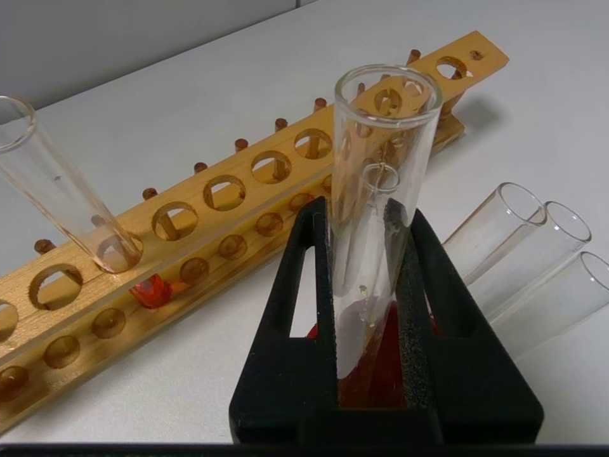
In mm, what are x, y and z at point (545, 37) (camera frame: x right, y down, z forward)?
(259, -206, 424)

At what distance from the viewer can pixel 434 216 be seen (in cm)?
31.8

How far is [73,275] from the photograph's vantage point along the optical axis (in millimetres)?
198

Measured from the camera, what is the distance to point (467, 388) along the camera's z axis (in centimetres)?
6.9

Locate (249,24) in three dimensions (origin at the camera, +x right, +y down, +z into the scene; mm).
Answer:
(-54, -201, 403)

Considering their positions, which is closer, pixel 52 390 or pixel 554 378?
pixel 52 390

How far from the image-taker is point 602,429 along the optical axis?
25.4 cm

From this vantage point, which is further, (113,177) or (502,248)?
(113,177)

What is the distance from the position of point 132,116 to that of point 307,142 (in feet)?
0.587

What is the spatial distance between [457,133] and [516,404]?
31.1cm

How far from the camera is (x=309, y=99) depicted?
0.363 meters

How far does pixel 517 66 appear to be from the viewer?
40.1cm

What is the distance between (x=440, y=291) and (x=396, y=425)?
0.132 feet

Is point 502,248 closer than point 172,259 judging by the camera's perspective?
Yes

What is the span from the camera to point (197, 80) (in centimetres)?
36.3

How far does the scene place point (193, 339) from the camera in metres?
0.266

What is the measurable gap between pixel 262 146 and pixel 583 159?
300 mm
